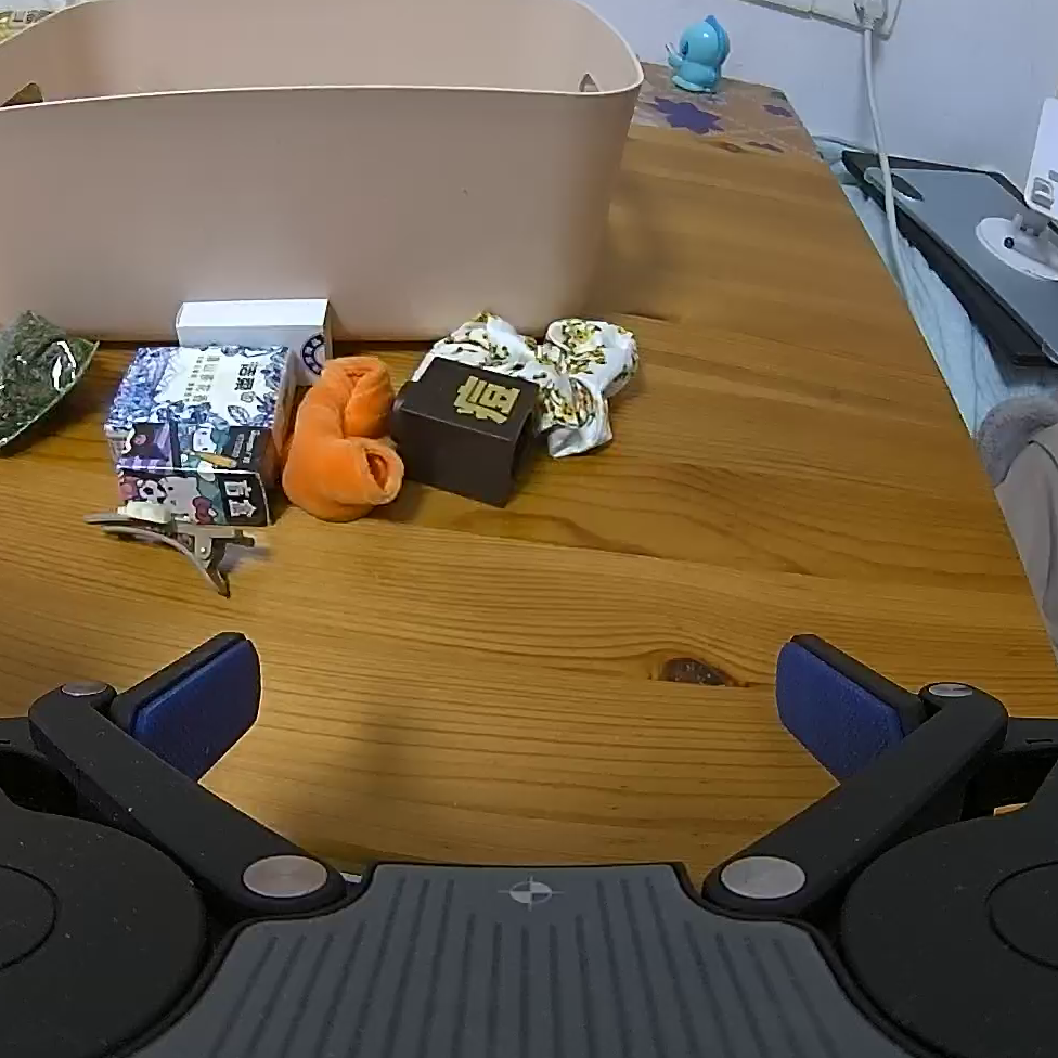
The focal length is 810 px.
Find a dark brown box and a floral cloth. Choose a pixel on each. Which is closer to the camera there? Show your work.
Dark brown box: pixel (465, 424), depth ≈ 26.0 cm
Floral cloth: pixel (585, 361), depth ≈ 30.6 cm
Depths: 26.0 < 30.6
Answer: dark brown box
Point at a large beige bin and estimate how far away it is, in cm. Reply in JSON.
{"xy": [399, 151], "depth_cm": 26.0}
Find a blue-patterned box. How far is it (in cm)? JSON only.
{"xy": [194, 420], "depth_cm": 26.2}
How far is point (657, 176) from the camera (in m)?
0.505
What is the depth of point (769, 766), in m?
0.214
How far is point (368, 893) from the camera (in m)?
0.056
